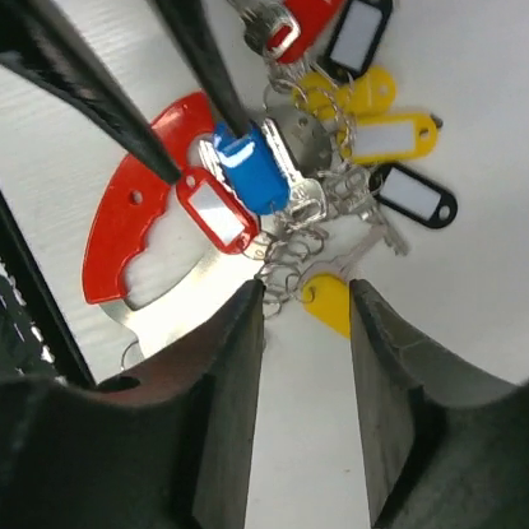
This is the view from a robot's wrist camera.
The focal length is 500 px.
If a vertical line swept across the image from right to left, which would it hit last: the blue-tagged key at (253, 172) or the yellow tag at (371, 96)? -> The blue-tagged key
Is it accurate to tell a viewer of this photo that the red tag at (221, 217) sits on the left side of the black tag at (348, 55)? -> Yes
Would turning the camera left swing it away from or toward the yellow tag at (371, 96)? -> Away from
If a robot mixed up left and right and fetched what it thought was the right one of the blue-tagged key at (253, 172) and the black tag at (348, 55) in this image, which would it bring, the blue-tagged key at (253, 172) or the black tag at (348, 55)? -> The blue-tagged key
